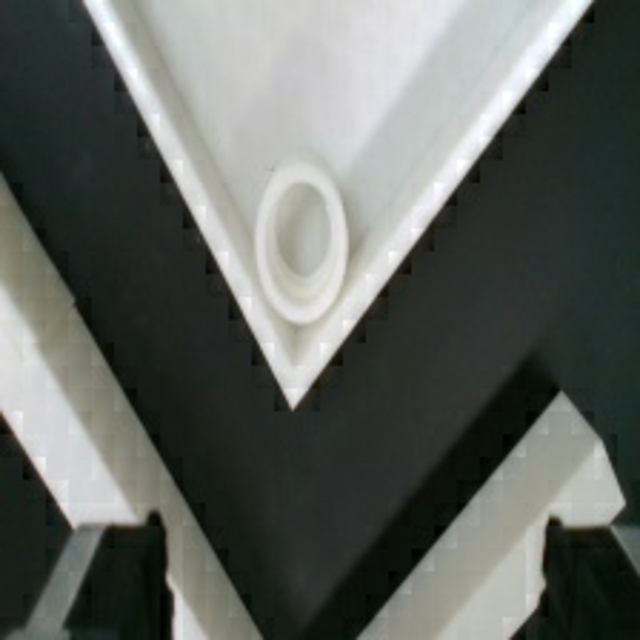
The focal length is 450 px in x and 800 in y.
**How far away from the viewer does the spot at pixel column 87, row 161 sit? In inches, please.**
~7.0 inches.

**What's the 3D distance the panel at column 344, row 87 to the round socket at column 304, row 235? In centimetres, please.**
~3.7 centimetres.

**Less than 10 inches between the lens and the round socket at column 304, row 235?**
Yes.

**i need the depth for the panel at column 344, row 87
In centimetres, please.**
~17.6 centimetres.

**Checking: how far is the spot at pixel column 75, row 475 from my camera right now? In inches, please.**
~6.6 inches.

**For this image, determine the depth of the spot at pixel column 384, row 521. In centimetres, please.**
~21.1 centimetres.

